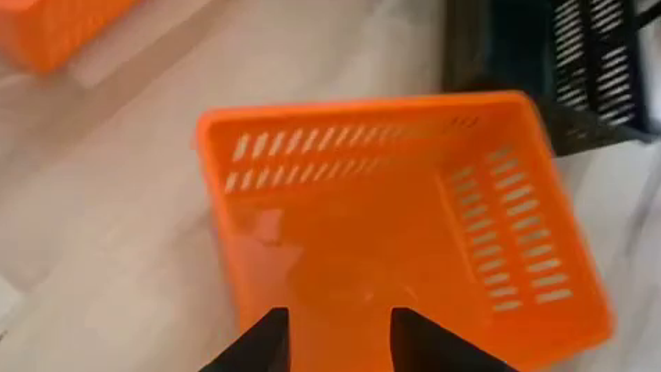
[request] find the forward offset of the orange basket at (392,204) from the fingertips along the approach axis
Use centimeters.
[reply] Around 12.6cm
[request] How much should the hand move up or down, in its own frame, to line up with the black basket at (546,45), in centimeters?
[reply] 8.0cm up
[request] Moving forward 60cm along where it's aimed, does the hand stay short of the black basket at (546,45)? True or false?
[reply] False
